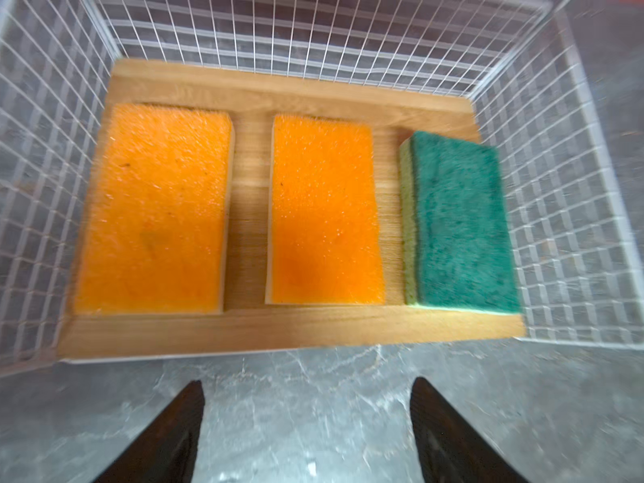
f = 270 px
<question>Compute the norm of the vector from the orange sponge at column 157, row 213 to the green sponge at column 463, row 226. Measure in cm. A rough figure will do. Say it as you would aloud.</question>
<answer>Nineteen centimetres</answer>
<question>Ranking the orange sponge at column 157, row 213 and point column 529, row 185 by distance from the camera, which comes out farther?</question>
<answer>Point column 529, row 185</answer>
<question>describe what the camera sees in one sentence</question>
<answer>Two orange sponges and a green-topped one lie in a row on a wooden board in a white wire basket, with two dark gripper fingers at the bottom of the view.</answer>
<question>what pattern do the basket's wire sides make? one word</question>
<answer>Grid</answer>
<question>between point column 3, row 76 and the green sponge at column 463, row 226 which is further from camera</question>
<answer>The green sponge at column 463, row 226</answer>
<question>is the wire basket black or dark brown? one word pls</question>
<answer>White</answer>
